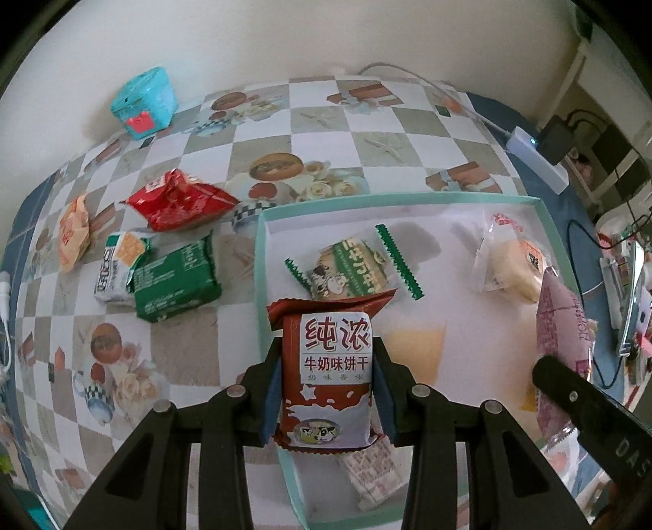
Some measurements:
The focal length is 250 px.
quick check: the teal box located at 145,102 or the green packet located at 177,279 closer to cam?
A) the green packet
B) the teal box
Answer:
A
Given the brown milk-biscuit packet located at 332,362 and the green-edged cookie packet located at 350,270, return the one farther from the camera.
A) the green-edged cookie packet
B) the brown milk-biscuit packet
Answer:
A
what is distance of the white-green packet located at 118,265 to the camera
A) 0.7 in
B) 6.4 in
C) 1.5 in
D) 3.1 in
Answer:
B
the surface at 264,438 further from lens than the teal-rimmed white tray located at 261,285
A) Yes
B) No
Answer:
B
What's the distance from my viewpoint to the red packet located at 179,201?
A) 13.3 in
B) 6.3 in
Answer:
B
